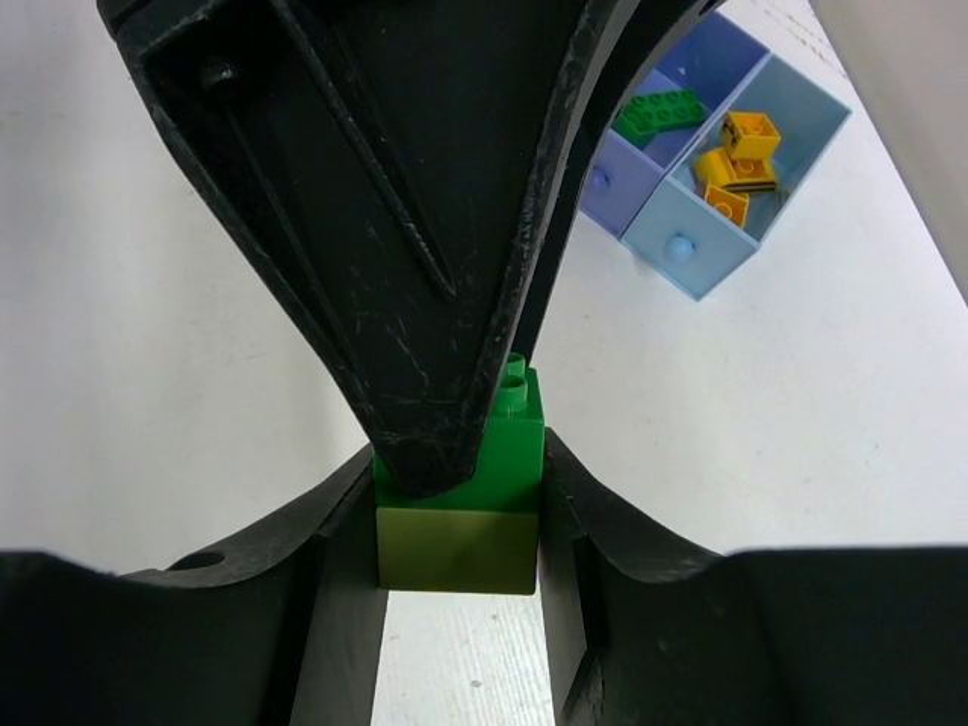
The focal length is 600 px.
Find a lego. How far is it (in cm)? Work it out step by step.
Position in the image: (750, 136)
Opposite edges: (722, 136), (779, 136)
Apparent size = 779 − 722 = 57 px
Physical size ≈ 4.0 cm
Depth = focal length × physical size ÷ apparent size = 600 × 4.0 ÷ 57 = 42.1 cm
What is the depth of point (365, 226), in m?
0.093
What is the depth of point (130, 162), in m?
0.388
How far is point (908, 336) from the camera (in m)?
0.459
